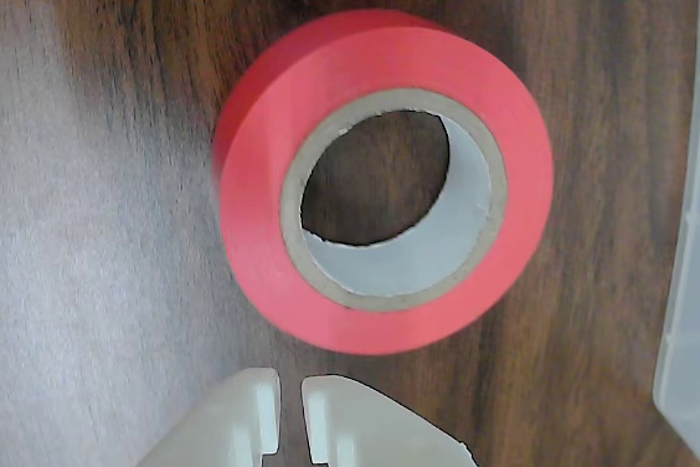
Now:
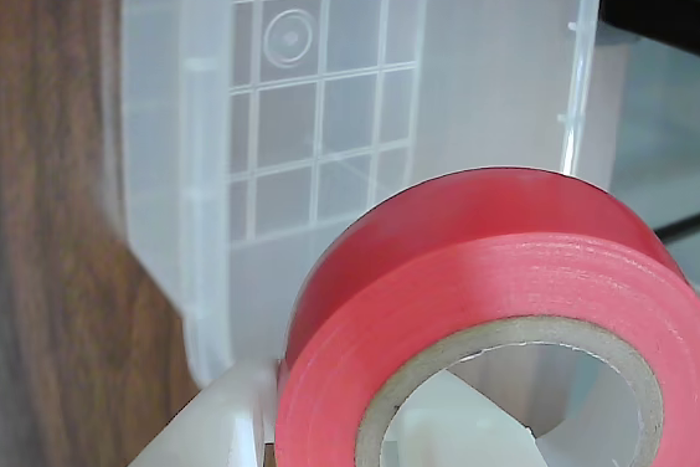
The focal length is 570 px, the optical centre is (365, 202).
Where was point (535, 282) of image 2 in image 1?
moved
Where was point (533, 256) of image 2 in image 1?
moved
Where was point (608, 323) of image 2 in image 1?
moved
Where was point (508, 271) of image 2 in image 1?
moved
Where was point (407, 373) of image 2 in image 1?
moved
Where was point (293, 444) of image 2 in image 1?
moved
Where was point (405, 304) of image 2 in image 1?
moved
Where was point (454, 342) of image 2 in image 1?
moved
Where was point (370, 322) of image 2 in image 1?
moved
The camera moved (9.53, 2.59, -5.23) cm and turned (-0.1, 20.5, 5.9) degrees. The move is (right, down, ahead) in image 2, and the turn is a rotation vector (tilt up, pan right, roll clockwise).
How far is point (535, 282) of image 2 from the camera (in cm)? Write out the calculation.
Same point in image 1: it moved, so can't triangulate
Depth by eye ≈ 8.0 cm
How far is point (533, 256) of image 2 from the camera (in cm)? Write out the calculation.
Same point in image 1: it moved, so can't triangulate
Depth by eye ≈ 7.8 cm
